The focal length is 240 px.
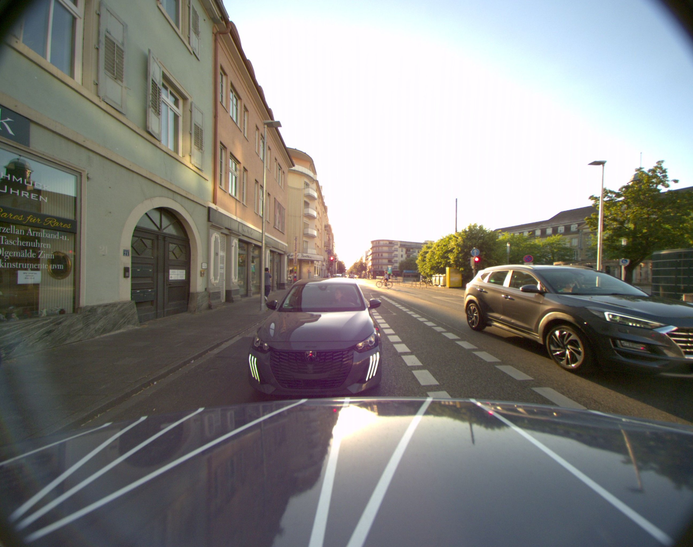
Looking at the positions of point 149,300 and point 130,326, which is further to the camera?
point 149,300

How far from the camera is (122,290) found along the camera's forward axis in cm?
567

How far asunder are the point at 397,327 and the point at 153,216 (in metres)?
7.69

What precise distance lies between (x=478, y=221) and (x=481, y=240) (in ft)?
10.3

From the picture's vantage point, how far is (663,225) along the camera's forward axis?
1277 centimetres

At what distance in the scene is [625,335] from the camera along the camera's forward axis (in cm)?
307

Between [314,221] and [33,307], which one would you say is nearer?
[33,307]

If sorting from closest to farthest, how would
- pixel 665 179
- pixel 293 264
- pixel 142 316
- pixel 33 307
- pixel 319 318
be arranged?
pixel 319 318 < pixel 33 307 < pixel 142 316 < pixel 665 179 < pixel 293 264

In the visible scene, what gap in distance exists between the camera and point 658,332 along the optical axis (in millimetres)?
2845

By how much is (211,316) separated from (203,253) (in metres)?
2.32

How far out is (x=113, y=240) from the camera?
5434mm

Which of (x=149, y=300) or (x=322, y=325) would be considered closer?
(x=322, y=325)

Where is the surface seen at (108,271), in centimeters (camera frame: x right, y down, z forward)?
(-523, -10, 531)

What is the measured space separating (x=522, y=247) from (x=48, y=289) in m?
85.8

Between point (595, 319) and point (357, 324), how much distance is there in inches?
126

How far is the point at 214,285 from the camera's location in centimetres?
933

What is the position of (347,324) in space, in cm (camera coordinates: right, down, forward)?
(-1, 69, 345)

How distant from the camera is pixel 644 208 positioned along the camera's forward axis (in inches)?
523

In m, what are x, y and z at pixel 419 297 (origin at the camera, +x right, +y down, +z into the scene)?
(4.85, 1.44, 16.49)

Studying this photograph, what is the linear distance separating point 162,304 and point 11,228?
3908 mm

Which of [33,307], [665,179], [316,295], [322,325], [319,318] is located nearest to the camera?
[322,325]

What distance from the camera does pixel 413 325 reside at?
764cm

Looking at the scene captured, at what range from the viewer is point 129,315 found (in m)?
5.75
